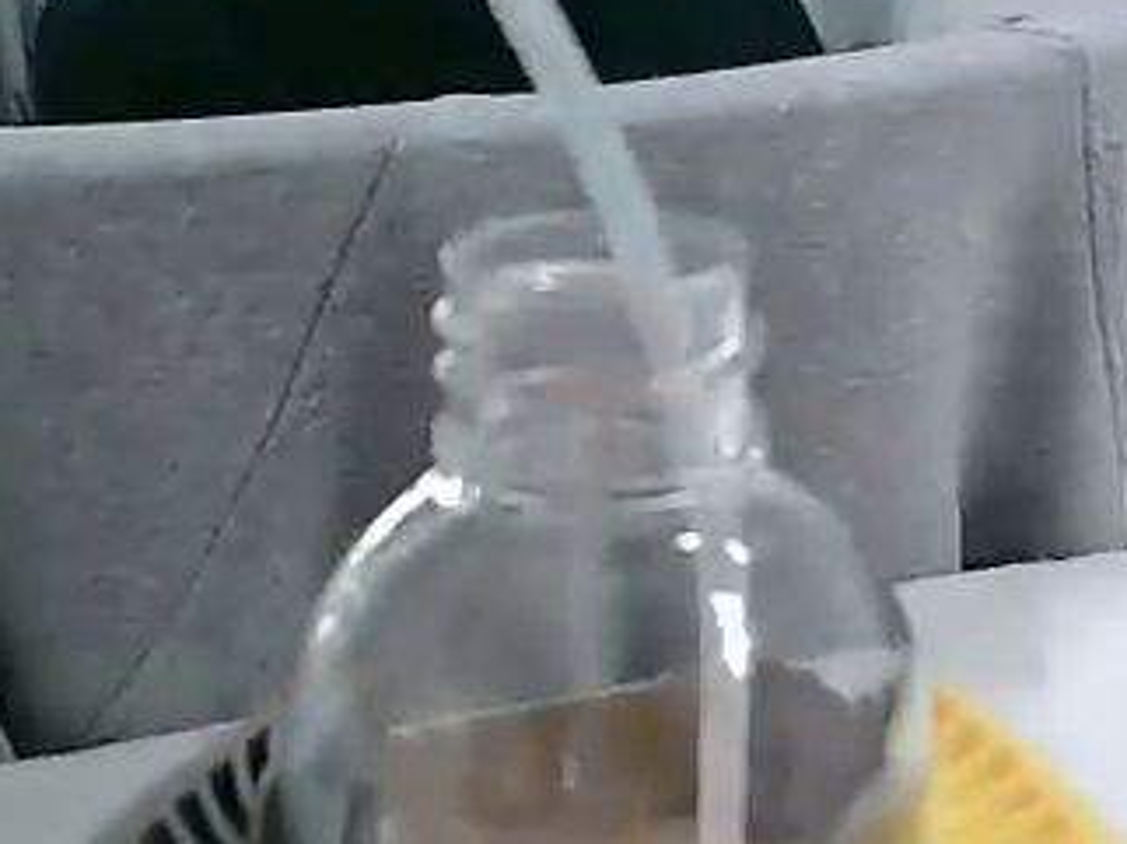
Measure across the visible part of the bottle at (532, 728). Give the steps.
Real size ~ 4.1 cm
Endpoints: (285, 728), (901, 728)
Size in pixels = 901 - 285 = 616 px
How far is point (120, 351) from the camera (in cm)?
47.7
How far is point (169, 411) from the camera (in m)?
0.483
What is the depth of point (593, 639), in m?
0.094
